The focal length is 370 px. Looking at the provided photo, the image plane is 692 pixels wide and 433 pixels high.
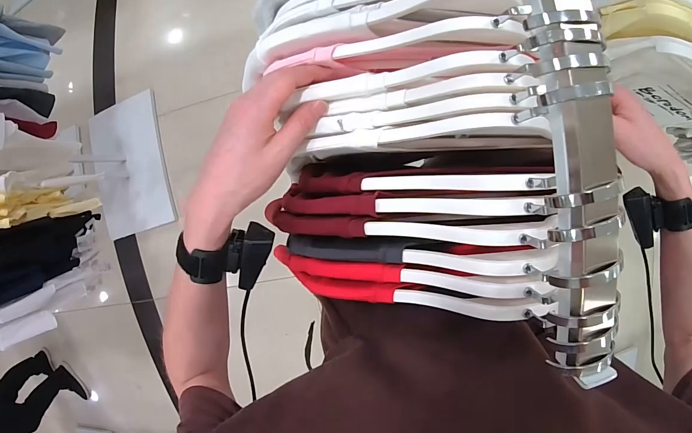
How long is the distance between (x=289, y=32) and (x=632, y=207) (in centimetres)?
41.1

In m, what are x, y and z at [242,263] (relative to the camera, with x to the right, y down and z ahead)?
(-0.106, 0.047, 0.360)

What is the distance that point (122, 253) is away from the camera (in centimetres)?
147.9

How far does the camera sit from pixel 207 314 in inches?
13.74

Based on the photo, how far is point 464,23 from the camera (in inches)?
9.53

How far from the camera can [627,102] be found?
28.0 cm

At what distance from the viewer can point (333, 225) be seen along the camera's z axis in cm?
34.5

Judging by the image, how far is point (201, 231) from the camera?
31.5 centimetres

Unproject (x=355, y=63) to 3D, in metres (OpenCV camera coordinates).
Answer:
(0.006, -0.154, 0.348)

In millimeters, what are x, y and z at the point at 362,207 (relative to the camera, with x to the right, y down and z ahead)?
(15, -8, 329)

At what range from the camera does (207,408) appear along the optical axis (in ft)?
1.01

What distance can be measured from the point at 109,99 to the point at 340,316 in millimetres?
1498

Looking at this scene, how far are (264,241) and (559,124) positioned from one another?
0.28m

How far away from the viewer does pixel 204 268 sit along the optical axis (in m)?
0.33

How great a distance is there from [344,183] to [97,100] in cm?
162.0

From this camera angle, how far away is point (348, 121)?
0.33 meters

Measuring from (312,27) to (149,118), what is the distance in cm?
131.3
